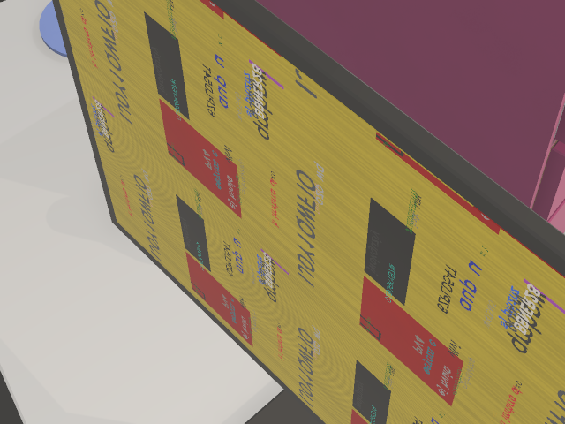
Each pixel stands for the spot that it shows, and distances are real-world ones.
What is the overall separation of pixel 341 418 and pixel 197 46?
0.257 meters

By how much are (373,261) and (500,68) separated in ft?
0.758

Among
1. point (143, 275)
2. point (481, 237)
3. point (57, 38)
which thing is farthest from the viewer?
point (57, 38)

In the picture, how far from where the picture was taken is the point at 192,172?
0.565 m

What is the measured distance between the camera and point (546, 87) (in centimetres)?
62.8

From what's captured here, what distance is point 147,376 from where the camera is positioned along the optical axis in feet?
2.531

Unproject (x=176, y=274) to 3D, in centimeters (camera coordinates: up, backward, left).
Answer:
(-4.1, -70.2, 7.0)

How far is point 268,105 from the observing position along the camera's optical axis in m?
0.447

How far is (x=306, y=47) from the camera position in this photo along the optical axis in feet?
1.325

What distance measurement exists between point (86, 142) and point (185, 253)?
0.272 metres

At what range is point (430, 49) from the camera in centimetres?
67.2

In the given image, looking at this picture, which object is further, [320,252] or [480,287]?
[320,252]

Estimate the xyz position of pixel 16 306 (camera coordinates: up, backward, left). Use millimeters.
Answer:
(-72, -806, 201)

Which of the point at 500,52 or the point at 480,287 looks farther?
the point at 500,52

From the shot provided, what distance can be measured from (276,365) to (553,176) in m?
0.219

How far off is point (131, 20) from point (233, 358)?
1.115 ft

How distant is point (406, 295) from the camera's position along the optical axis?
1.494ft

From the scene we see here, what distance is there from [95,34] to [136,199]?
0.474 ft

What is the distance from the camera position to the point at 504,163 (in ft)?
2.308

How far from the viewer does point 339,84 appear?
394mm

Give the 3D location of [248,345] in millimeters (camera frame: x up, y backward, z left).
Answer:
(-85, -674, 22)

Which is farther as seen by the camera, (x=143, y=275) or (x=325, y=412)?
(x=143, y=275)

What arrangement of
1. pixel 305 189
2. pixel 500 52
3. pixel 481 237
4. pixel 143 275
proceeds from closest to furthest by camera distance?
pixel 481 237, pixel 305 189, pixel 500 52, pixel 143 275
